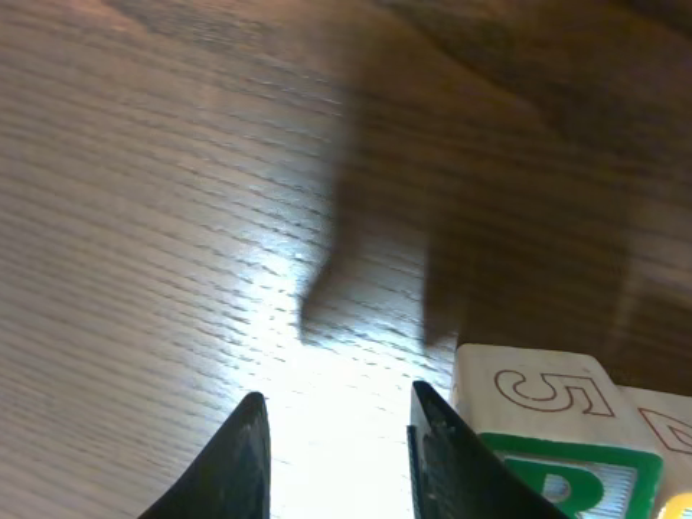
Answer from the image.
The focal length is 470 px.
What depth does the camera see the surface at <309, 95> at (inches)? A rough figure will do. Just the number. 4
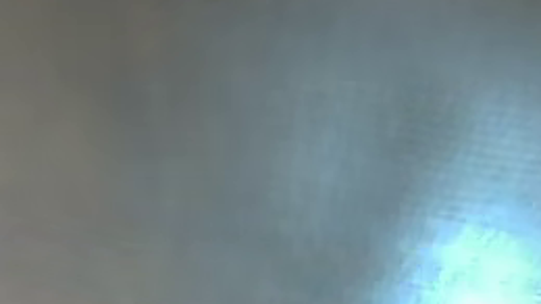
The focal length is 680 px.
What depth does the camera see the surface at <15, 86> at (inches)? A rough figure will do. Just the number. 10
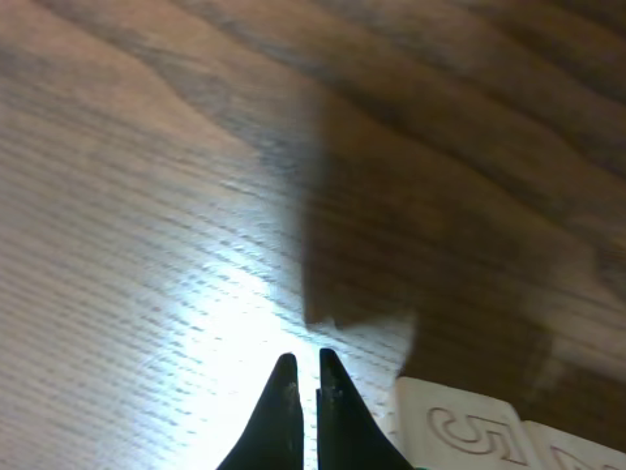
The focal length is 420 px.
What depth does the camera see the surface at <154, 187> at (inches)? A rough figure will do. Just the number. 4
